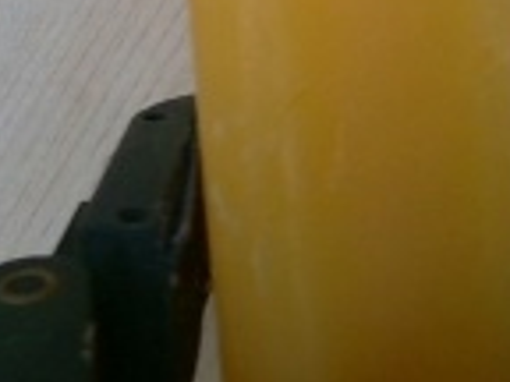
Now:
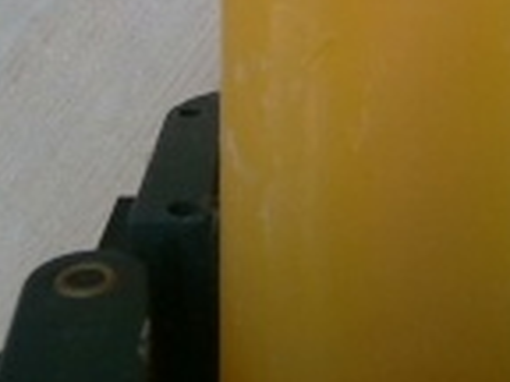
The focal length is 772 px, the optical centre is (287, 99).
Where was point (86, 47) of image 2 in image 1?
out of view
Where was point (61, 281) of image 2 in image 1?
on the gripper
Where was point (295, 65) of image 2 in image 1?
moved
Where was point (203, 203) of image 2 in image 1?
on the gripper
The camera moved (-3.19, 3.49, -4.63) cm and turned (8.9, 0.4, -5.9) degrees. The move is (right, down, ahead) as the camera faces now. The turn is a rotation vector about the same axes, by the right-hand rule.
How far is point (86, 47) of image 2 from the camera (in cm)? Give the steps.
Match in image 1: out of view, so can't triangulate
Depth ≈ 16.9 cm
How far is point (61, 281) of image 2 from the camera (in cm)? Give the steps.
Match in image 1: it moves with the camera, so can't triangulate
Depth ≈ 7.3 cm
